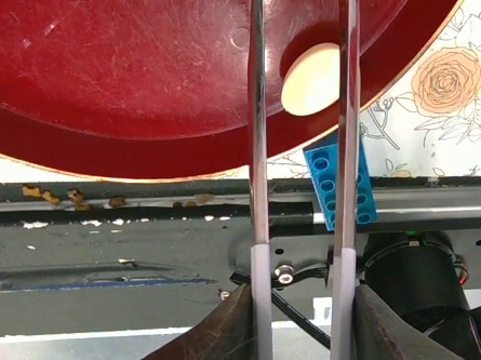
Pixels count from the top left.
Suppose the lens faces south horizontally: is the round red plate at column 83, row 79 more to the west or east of the image centre?
east

Would the NumPy slice img[:, img.shape[1] // 2:] include the part of the round red plate at column 83, row 79?
no

